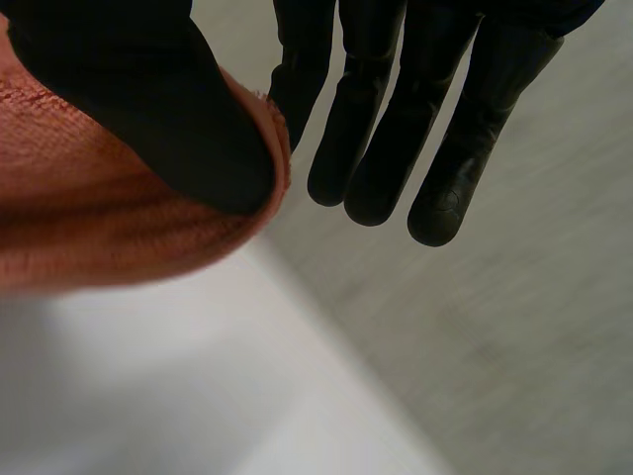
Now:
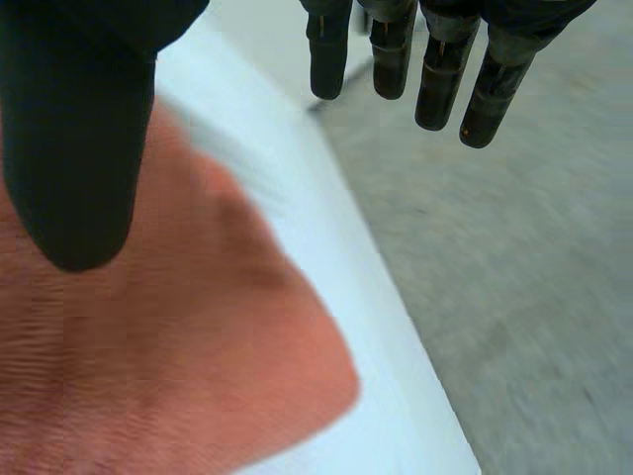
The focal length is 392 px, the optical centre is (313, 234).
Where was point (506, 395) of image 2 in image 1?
[306, 238]
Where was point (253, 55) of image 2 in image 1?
out of view
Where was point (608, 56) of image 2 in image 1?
out of view
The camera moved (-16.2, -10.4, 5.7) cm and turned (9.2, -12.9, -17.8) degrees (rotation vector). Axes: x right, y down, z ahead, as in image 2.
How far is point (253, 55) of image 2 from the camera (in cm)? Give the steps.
In image 1: out of view, so can't triangulate
Depth by eye ≈ 72.3 cm
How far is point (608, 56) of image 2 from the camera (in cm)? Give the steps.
In image 1: out of view, so can't triangulate
Depth by eye ≈ 58.3 cm
